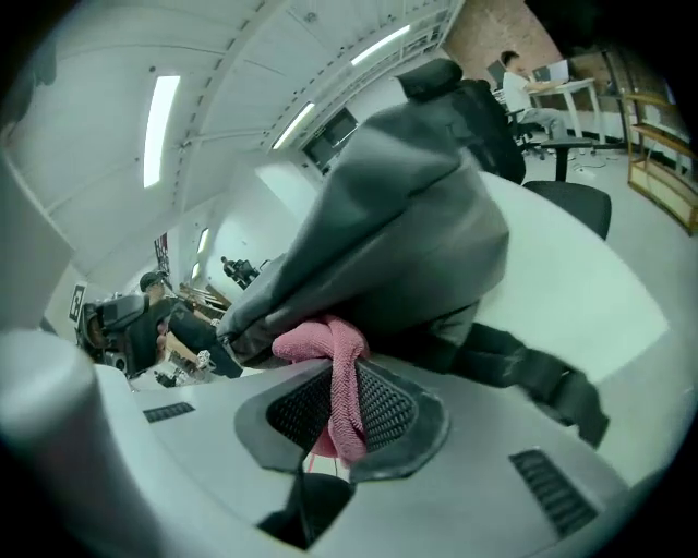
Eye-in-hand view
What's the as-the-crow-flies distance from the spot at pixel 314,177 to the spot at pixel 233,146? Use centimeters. 253 cm
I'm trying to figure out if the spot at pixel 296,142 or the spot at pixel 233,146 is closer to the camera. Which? the spot at pixel 233,146
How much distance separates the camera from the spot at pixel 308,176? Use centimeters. 424 cm
